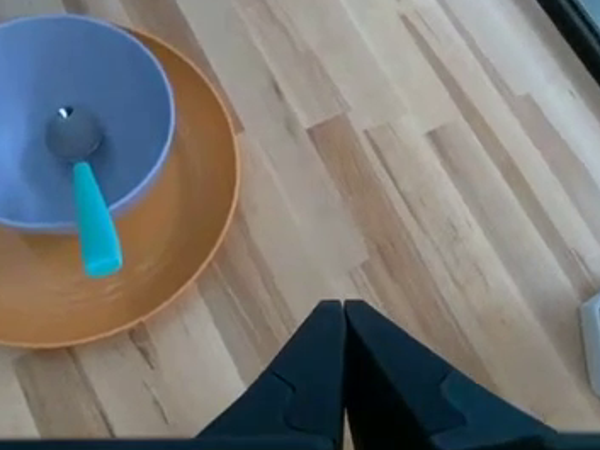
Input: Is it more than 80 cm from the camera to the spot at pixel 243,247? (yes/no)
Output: no
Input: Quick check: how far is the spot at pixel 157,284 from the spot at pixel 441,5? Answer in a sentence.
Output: That's roughly 36.4 cm.
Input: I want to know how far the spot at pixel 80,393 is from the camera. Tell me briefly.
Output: Maybe 36.3 cm.
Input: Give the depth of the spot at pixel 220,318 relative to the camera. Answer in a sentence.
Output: It's about 39.3 cm away.
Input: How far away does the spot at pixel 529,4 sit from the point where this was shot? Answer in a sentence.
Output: The depth is 53.3 cm.
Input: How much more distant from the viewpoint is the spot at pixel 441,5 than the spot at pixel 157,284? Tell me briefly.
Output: 13.5 cm more distance.
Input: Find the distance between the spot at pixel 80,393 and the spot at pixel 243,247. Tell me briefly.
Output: roughly 15.0 cm
